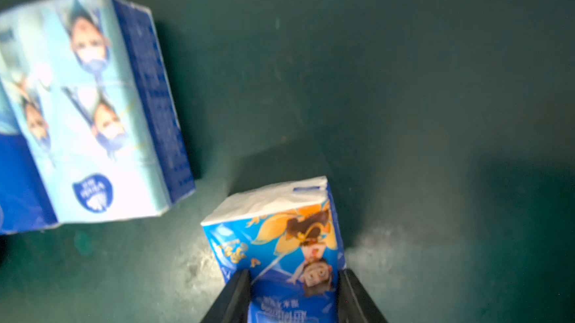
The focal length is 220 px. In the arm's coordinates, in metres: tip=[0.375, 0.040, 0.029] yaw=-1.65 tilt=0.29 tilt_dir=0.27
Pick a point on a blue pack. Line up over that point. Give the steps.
Blue pack: at (273, 236)
Where the gripper would land: (284, 287)
Offset right in the picture ~ -0.002 m
Offset up in the picture ~ 0.029 m
Picture right, in the arm's axes = (cos(yaw), sin(yaw)) = (cos(-1.65), sin(-1.65)) = (-0.079, -0.997)
Picture up, in the arm's axes = (-sin(yaw), cos(yaw)) = (0.997, -0.079)
Move = offset right * picture right + offset up * picture up = -0.002 * (-0.079, -0.997) + 0.029 * (0.997, -0.079) = (0.029, 0.000) m
New position = tip + move = (0.375, 0.040) + (0.029, 0.000) = (0.404, 0.040) m
Length of the move = sqrt(0.029**2 + 0.000**2) = 0.029 m
Lined up already (within 0.02 m)? 0.029 >= 0.02, so no
